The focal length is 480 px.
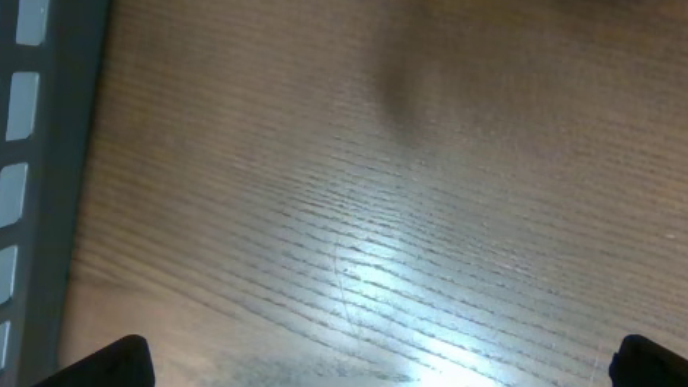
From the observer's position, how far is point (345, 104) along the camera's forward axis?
0.21 meters

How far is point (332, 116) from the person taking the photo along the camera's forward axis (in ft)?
0.70

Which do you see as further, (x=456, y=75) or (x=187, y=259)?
(x=187, y=259)

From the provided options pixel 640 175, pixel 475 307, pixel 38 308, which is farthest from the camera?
pixel 38 308

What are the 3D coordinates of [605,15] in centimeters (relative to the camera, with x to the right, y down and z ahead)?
(10.4, -7.1, 18.0)

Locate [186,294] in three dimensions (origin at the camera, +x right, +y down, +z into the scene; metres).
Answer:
(-0.080, 0.052, 0.249)

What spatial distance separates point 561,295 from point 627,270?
0.097 ft

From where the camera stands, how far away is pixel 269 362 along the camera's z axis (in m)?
0.24

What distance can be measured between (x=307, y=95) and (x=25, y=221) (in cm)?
13.6

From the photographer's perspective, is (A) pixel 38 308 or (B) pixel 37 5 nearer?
(B) pixel 37 5

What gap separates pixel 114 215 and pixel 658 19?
26.3cm

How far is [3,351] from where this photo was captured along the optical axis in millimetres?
227

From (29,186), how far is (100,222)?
0.04m

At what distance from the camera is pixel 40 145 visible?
215 millimetres

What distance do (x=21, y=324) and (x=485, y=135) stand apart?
233mm

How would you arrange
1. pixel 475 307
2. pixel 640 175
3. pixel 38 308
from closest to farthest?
1. pixel 640 175
2. pixel 475 307
3. pixel 38 308

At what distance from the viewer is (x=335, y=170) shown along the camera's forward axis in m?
0.22

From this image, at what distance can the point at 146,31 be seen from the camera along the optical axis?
229 mm

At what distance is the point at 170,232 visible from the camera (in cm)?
24.5

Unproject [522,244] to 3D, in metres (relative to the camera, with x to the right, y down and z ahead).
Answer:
(0.079, 0.023, 0.204)

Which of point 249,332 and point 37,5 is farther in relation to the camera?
point 249,332

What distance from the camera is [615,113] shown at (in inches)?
7.31

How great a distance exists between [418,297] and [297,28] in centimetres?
13.3
